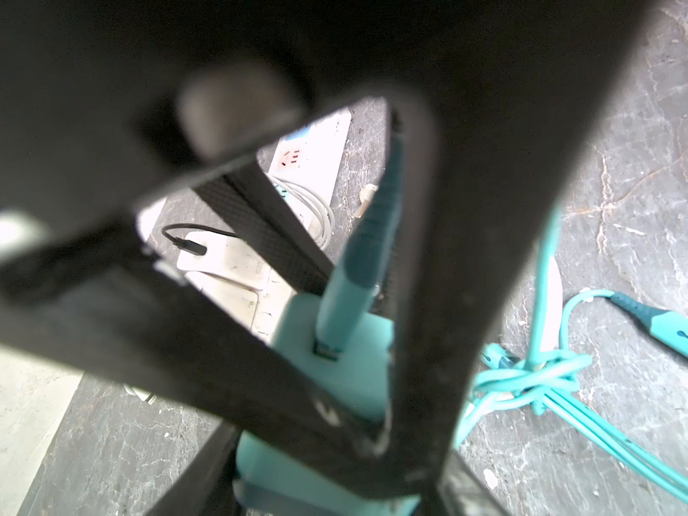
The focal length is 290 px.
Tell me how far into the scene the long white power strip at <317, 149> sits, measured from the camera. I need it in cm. 30.2 cm
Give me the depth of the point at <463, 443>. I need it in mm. 181 mm
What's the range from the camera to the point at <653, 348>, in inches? 6.4 in
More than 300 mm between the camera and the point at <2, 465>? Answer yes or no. yes
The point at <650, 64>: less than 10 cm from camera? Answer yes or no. no
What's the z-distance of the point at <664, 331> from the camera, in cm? 16.2 cm
